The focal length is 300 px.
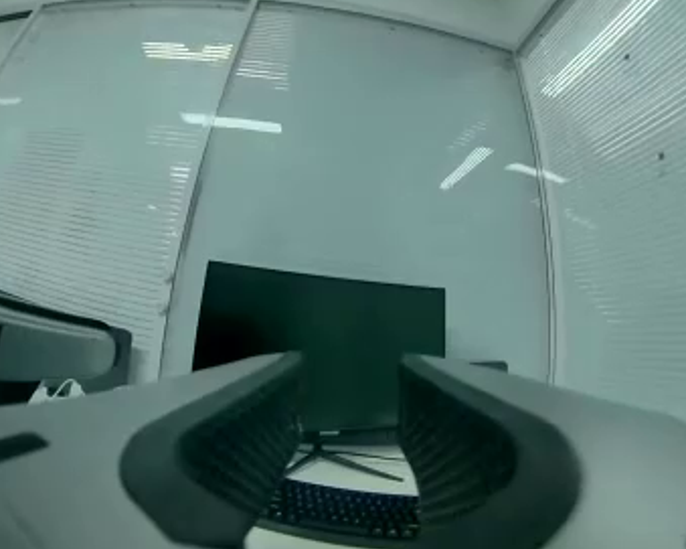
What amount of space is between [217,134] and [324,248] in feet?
1.775

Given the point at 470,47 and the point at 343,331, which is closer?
the point at 343,331

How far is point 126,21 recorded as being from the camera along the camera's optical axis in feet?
2.976

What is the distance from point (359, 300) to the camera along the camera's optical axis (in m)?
0.769

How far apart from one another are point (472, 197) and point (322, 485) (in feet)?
3.217

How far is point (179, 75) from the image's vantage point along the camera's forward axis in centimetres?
92.3

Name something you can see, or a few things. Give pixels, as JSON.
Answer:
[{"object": "keyboard", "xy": [340, 505]}]

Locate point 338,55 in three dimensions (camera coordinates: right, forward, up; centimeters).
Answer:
(-1.6, 103.2, 87.6)

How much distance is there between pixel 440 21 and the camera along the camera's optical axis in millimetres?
1124

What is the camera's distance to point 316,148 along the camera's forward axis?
3.200 ft

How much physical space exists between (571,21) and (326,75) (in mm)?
1064

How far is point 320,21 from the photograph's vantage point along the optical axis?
1041mm

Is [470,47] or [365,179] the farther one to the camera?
[470,47]

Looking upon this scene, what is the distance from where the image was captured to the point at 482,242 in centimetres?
102.8

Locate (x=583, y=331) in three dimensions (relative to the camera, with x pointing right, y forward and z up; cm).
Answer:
(80.1, 90.2, -22.8)

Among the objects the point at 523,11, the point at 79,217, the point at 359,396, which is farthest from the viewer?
the point at 523,11

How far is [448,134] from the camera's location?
3.471ft

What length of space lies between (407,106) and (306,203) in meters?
0.568
